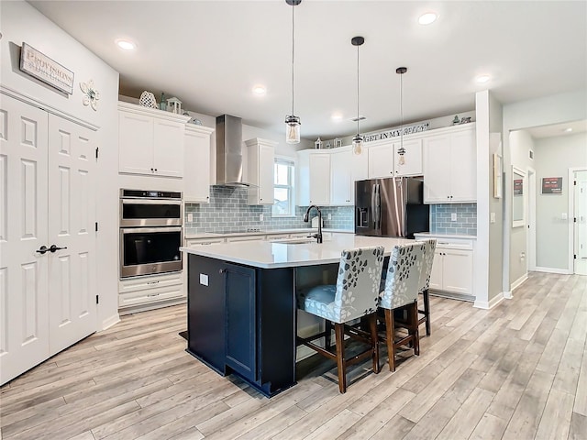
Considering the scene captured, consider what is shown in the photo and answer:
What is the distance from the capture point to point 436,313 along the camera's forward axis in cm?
393

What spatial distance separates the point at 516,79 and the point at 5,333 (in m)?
5.27

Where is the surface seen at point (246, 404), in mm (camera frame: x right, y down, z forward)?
(-293, 1147, 2021)

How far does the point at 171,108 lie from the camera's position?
4.14 meters

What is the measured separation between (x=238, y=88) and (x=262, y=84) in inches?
12.9

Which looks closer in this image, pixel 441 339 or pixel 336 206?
pixel 441 339

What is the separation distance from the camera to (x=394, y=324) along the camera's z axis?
2955 millimetres

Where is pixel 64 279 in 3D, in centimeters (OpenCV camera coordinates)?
(-195, 50, 278)

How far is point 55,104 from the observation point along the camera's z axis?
2.62 m

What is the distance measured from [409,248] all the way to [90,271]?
289 centimetres

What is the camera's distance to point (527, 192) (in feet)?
20.5

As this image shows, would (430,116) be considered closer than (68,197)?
No

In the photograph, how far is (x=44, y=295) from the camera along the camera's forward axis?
2.55 meters

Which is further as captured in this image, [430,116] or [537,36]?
[430,116]

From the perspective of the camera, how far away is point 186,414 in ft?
6.30

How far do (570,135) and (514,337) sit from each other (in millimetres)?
5166

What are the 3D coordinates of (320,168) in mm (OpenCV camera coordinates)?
(516, -988, 6211)

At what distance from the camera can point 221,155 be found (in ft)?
16.4

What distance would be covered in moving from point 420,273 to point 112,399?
2.42 m

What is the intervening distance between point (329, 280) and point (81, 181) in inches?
94.7

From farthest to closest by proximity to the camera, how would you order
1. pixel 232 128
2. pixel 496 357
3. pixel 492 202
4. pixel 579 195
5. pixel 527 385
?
1. pixel 579 195
2. pixel 232 128
3. pixel 492 202
4. pixel 496 357
5. pixel 527 385

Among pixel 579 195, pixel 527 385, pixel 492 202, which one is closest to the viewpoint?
pixel 527 385

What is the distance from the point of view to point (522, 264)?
571cm
